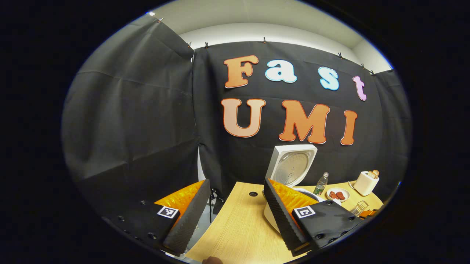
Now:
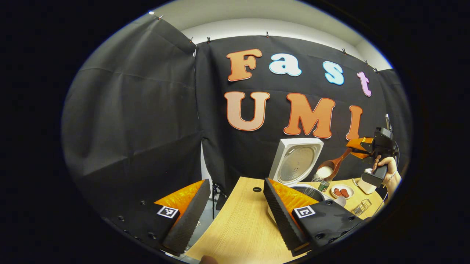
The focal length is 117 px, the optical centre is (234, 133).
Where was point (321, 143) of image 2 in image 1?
[315, 149]
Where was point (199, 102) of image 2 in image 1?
[196, 108]
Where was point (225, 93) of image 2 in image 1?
[221, 100]
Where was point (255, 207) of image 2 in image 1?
[252, 210]
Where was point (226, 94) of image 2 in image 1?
[223, 101]
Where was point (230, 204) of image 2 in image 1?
[227, 208]
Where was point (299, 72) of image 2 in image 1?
[295, 78]
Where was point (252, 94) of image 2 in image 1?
[248, 101]
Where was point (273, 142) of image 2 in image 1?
[268, 148]
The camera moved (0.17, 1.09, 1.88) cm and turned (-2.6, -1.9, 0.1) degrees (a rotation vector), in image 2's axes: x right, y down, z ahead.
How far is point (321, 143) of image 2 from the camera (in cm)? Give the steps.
Match in image 1: (315, 149)
Lens distortion: too large to triangulate
Estimated depth: about 36.4 cm
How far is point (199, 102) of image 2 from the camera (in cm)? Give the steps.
Match in image 1: (196, 108)
Lens distortion: too large to triangulate
Estimated depth: about 87.5 cm
